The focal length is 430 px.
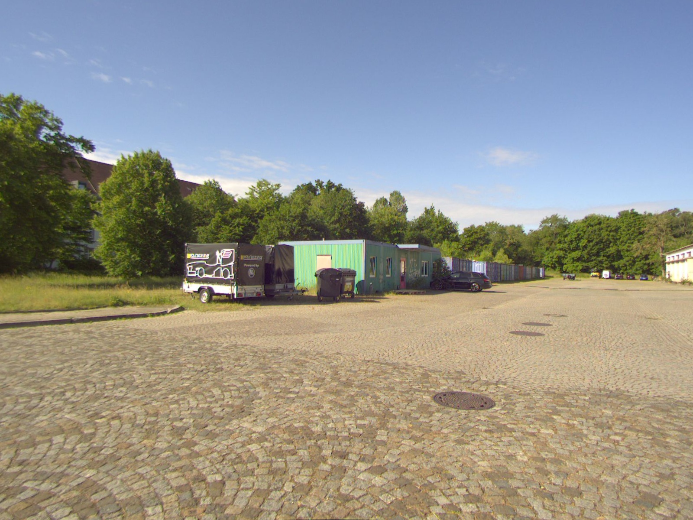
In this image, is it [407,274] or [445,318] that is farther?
[407,274]

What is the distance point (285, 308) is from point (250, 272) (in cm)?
285

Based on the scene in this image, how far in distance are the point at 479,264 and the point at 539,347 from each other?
4622cm

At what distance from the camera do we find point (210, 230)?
6576 cm

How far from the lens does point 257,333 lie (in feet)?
32.0

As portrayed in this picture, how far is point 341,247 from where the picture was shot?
24764 mm

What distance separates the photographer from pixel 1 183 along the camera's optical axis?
2382 centimetres

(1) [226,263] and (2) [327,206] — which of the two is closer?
(1) [226,263]

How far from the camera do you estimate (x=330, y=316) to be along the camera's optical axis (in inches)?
504

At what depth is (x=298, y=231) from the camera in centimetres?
5100

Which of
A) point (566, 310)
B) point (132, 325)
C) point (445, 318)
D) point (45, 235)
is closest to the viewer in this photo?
point (132, 325)

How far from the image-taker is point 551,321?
492 inches

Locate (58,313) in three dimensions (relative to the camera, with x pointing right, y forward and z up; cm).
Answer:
(-814, 1185, -147)

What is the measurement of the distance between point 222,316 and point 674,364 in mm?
10408

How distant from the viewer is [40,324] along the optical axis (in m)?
11.0

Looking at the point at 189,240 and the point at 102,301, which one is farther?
the point at 189,240

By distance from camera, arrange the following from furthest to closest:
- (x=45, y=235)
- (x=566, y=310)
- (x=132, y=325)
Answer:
(x=45, y=235), (x=566, y=310), (x=132, y=325)

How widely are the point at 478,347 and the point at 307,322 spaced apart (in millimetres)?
4767

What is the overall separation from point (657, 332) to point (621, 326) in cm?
96

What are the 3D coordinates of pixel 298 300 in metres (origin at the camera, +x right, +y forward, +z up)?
(-2.02, 17.83, -1.62)

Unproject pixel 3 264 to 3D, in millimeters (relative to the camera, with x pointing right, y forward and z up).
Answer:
(-22850, 27790, -264)

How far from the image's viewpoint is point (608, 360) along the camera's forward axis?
7325 millimetres

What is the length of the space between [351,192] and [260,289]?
48.4m
